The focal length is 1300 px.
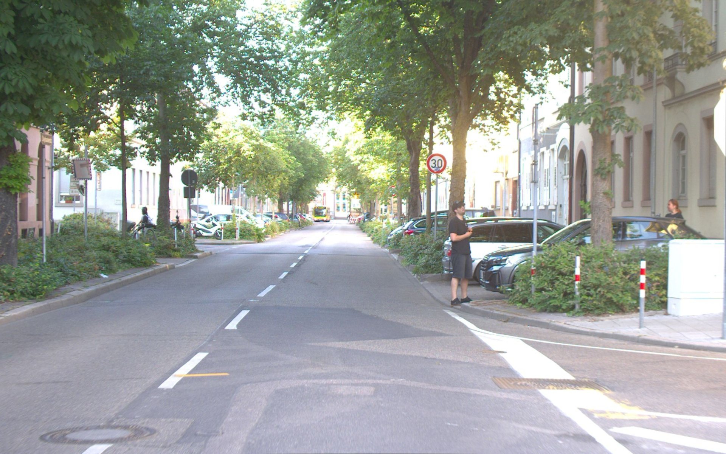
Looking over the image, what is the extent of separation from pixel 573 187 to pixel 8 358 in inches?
1544

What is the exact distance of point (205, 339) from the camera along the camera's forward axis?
16094mm

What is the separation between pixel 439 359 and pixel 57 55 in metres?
10.6

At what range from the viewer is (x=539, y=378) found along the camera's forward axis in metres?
12.8

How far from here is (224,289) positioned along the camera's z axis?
26.7 m

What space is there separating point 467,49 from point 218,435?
73.0 feet

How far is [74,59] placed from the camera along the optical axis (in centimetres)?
2199

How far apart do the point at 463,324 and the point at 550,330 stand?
128 centimetres

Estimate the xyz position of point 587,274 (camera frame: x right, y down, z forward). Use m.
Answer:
(3.36, 0.77, 19.24)

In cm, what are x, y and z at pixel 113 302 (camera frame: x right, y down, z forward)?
(-454, 145, 2381)

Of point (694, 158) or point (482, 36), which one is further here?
point (694, 158)

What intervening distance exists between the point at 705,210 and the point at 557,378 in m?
19.7

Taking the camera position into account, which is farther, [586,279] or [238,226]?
[238,226]

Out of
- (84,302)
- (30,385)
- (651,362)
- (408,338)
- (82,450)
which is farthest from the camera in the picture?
(84,302)

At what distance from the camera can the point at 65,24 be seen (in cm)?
2093

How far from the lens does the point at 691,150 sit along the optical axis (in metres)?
33.2

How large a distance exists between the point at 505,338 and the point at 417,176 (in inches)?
1720

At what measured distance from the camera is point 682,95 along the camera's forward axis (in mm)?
33517

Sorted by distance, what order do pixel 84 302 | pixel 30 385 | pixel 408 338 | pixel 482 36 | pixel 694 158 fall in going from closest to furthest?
pixel 30 385
pixel 408 338
pixel 84 302
pixel 482 36
pixel 694 158

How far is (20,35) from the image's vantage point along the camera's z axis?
20.9m

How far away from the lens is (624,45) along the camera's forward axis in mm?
20069

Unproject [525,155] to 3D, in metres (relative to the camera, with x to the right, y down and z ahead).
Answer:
(8.20, -3.31, 64.36)
